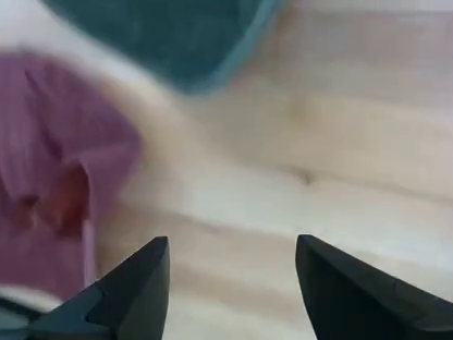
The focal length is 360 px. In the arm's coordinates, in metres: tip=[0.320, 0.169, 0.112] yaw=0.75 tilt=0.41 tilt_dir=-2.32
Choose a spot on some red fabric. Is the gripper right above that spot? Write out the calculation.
Red fabric: at (8, 148)
Spot straight below the gripper: (304, 157)
Offset right in the image ≈ -0.204 m
Offset up in the image ≈ -0.007 m (as if seen from straight overhead; perspective puts the point's pixel above the landing spot)
Image right, in the arm's axes = (cos(yaw), sin(yaw)) = (cos(0.75), sin(0.75)) = (0.732, 0.682)
Image up, in the arm's axes = (-sin(yaw), cos(yaw)) = (-0.682, 0.732)
Move = offset right × image right + offset up × image up = -0.204 × (0.732, 0.682) + (-0.007) × (-0.682, 0.732) = (-0.145, -0.144) m
Goal = tip + move = (0.320, 0.169) + (-0.145, -0.144) = (0.175, 0.025) m
Length of the move = √((-0.145)² + (-0.144)²) = 0.204 m
Lined up (within 0.02 m)? 0.204 ≥ 0.02, so no
